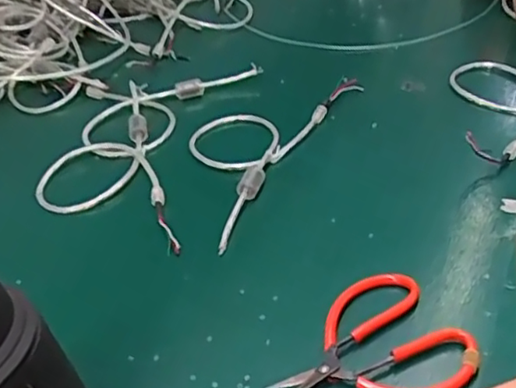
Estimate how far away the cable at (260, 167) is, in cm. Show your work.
Edge pixels: (361, 85), (218, 253)
True size ≈ 19.0 cm
Size in the image = √((361 - 218)² + (253 - 85)²) = 221 px
Focal length ≈ 610 px
Depth = focal length × true size / size in the image = 610 × 19.0 / 221 = 52.4 cm
